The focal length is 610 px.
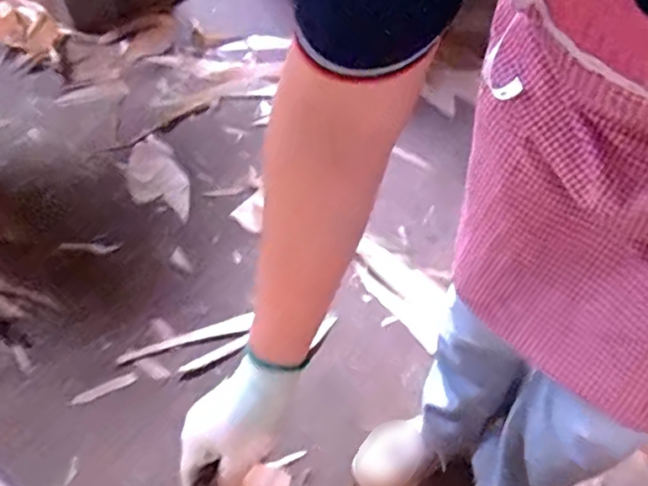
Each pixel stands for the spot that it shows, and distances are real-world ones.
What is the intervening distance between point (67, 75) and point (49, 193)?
1.699 feet

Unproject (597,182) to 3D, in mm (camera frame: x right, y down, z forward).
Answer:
(245, -54, 542)

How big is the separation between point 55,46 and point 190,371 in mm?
1185

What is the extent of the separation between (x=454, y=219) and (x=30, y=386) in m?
0.956

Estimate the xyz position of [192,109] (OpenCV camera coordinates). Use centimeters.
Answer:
(-35.8, -36.3, 165.0)

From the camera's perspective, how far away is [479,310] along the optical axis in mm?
662

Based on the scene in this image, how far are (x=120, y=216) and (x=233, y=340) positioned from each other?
427 mm

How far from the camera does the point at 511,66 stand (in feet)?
1.855

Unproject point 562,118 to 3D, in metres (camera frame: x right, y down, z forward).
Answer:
(0.217, -0.113, 0.551)

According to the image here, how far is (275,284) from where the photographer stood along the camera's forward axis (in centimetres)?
43.1

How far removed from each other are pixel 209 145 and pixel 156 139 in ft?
0.446

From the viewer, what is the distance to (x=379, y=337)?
1.206 m

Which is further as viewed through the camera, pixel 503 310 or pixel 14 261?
pixel 14 261

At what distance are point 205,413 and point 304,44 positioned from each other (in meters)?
0.305

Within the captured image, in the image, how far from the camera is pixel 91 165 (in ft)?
4.859

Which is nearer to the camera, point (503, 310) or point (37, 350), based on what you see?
point (503, 310)

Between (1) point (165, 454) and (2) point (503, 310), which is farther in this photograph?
(1) point (165, 454)

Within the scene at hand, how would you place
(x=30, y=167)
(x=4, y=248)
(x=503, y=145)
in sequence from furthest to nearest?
(x=30, y=167) → (x=4, y=248) → (x=503, y=145)

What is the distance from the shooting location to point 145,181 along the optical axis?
1.454 meters

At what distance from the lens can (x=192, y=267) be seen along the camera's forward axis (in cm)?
128.5

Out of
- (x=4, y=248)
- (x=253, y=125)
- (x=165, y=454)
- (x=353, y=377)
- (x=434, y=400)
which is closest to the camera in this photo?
(x=434, y=400)

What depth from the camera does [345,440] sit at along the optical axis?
1.066m

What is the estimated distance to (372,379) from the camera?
1.160 meters
